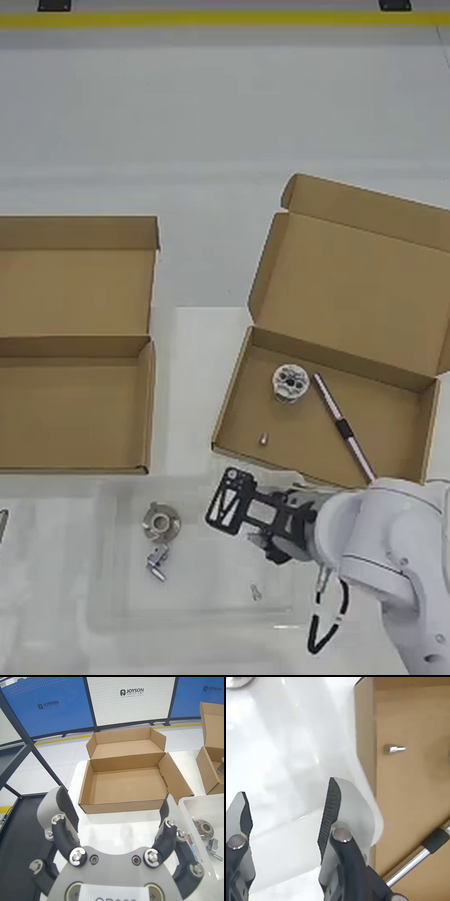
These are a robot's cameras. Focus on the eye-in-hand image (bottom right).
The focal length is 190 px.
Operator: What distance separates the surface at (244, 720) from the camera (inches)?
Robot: roughly 8.1 inches
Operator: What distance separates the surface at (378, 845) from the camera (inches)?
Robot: roughly 10.9 inches
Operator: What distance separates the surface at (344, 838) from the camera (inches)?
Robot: roughly 3.5 inches
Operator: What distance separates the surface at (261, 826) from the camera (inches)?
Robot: roughly 9.5 inches
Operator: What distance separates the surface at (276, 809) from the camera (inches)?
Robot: roughly 9.4 inches
